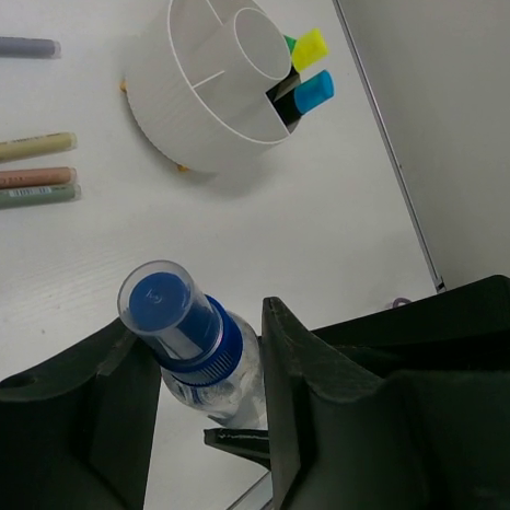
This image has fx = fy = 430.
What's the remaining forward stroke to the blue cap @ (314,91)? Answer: 25.5 cm ahead.
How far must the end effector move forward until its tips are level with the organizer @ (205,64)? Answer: That'd be 25.3 cm.
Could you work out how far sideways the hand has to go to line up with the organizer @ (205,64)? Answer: Just about 1.5 cm left.
